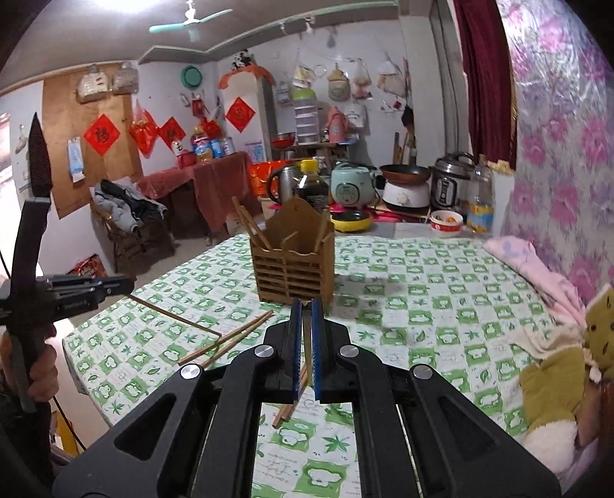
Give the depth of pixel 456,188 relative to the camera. Approx. 0.84 m.
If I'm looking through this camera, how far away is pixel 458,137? Approx. 1.80 m.
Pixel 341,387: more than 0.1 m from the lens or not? No.
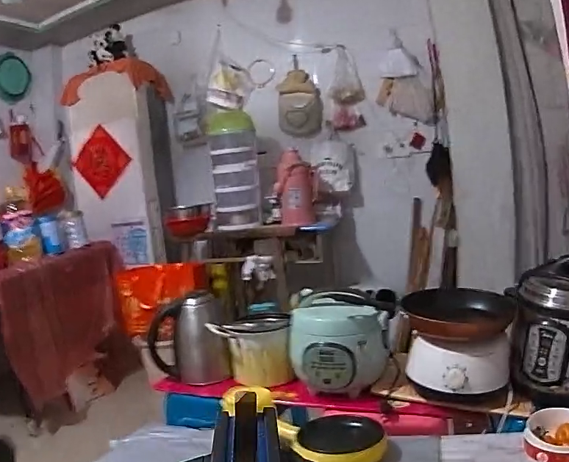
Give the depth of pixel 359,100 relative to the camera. Approx. 2.39 m.
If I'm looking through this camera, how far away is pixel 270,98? Approx. 2.52 m.
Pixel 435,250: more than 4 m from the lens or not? No.
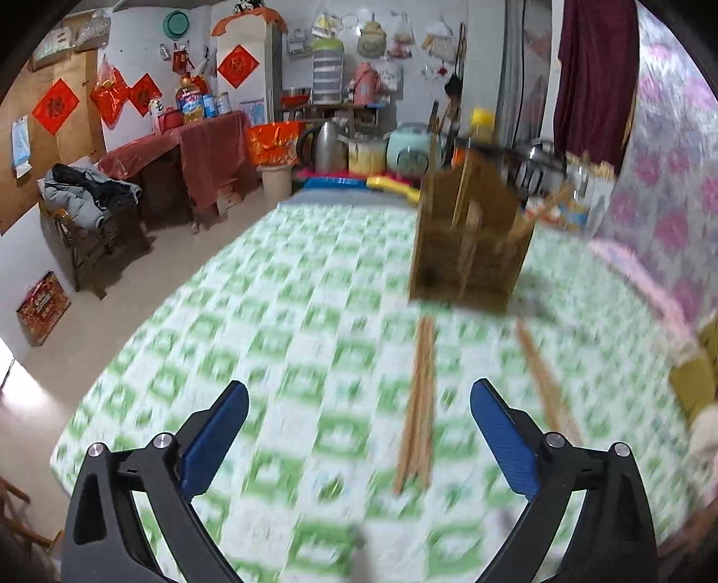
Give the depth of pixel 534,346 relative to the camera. Approx. 0.31 m.
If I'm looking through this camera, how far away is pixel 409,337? Approx. 0.32 m.
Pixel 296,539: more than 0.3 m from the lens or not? No.
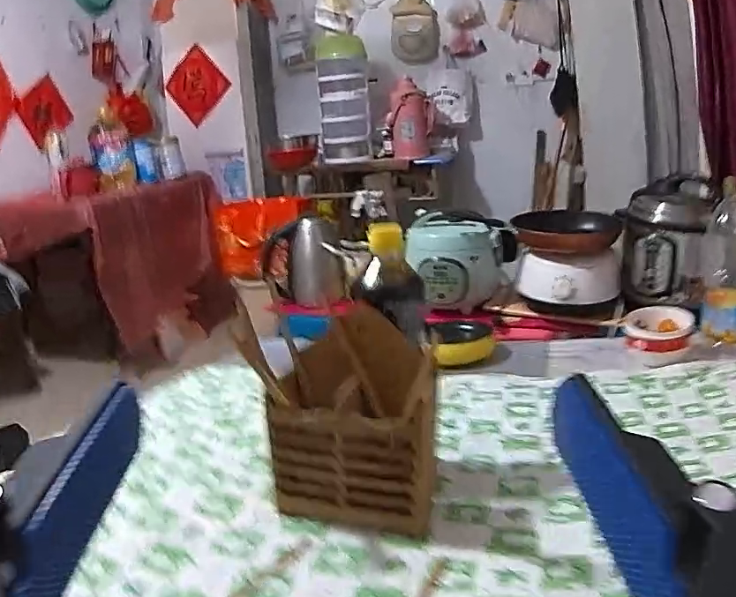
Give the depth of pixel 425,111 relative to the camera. Approx. 2.31 m.
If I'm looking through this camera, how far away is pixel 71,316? Approx. 2.56 m.
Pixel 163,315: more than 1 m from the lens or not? Yes.
